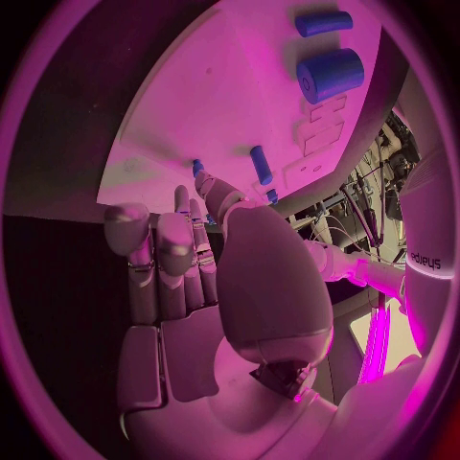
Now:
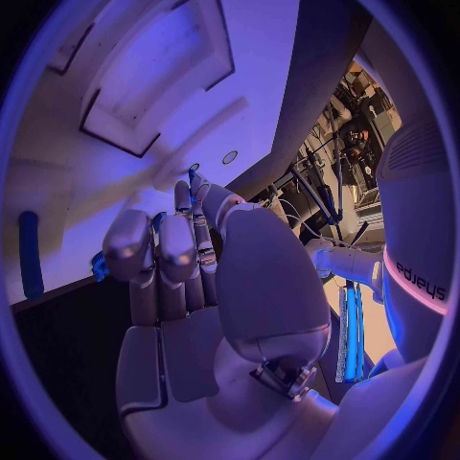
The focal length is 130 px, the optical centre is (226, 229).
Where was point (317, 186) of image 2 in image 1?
[364, 209]
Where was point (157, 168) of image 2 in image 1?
[291, 163]
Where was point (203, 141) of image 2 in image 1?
[313, 157]
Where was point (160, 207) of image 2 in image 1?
[275, 186]
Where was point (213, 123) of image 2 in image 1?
[319, 151]
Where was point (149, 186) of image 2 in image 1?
[282, 170]
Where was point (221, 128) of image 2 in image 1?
[320, 154]
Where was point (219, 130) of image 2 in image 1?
[319, 154]
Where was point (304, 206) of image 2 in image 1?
[349, 230]
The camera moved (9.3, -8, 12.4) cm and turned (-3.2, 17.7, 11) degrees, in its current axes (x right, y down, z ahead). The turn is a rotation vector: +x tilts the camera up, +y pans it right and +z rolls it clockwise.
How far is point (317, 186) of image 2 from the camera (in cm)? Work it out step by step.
Same point in image 1: (364, 209)
Lens distortion: too large to triangulate
Depth ≈ 65.5 cm
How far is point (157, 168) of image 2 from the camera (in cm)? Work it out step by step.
Same point in image 1: (291, 163)
Lens distortion: too large to triangulate
Depth ≈ 10.4 cm
